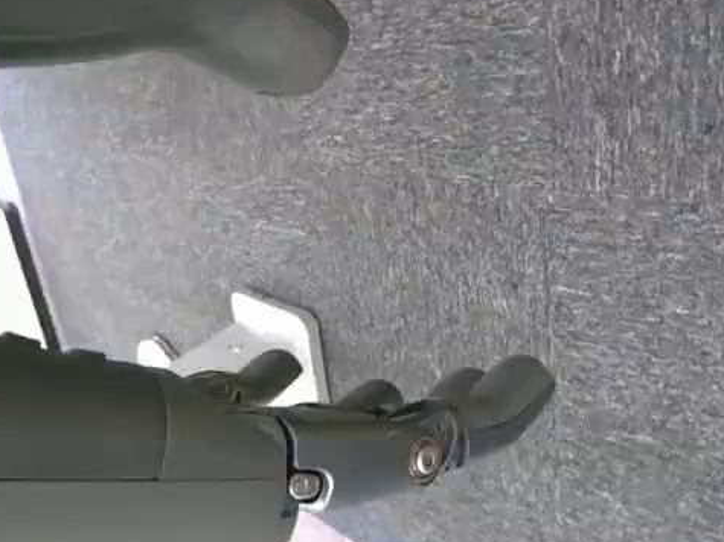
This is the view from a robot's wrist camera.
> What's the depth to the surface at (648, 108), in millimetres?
approximately 656 mm
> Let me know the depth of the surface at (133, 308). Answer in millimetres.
approximately 1964 mm
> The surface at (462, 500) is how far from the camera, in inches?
approximately 43.0 in
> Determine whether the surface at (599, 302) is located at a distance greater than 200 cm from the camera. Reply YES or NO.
NO
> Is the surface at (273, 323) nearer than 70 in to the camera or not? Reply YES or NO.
YES
